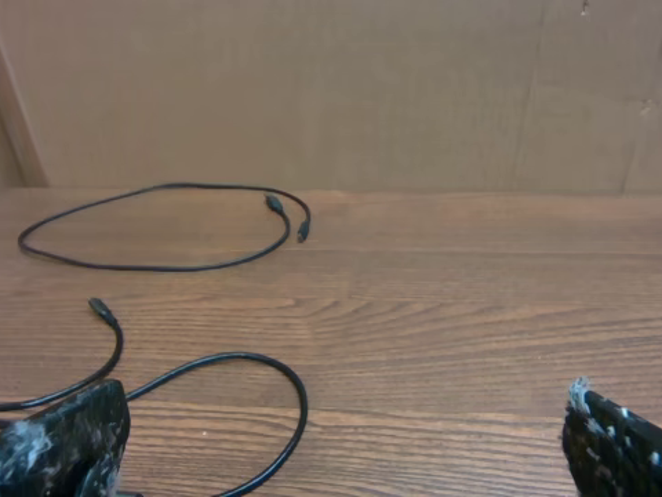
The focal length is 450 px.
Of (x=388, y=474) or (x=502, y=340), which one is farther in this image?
(x=502, y=340)

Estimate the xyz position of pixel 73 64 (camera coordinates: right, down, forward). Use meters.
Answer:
(-0.326, -0.234, 0.581)

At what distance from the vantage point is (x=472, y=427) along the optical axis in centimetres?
28.2

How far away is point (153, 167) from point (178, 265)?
0.234 meters

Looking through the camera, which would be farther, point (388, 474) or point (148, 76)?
point (148, 76)

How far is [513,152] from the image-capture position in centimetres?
57.2

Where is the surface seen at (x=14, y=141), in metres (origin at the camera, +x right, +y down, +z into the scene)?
(-0.445, -0.151, 0.648)

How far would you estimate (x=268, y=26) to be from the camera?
0.531 meters

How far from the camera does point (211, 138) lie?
0.611m

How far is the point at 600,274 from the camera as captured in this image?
41.9 cm

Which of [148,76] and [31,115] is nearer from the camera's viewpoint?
[148,76]

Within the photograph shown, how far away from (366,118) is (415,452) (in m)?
0.419

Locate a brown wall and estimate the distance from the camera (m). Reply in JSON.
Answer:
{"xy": [366, 83], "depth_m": 0.550}

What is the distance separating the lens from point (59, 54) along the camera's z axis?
1.893ft

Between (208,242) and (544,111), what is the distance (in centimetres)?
43.4

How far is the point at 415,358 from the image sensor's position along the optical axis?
1.109 ft

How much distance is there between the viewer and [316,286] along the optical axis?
1.402 ft

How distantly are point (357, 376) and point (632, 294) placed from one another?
10.46 inches
